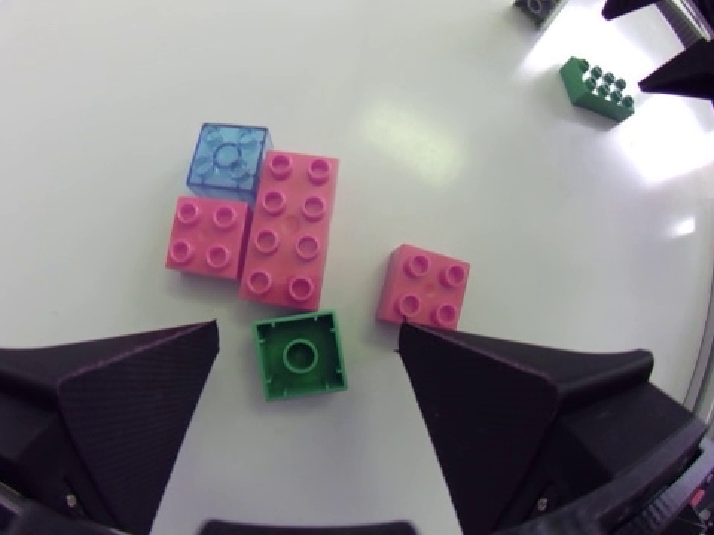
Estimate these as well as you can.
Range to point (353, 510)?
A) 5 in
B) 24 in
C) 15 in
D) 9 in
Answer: A
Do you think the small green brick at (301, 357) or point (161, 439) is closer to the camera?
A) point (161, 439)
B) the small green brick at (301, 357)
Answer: A
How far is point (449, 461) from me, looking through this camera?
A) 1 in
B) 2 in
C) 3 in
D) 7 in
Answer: C
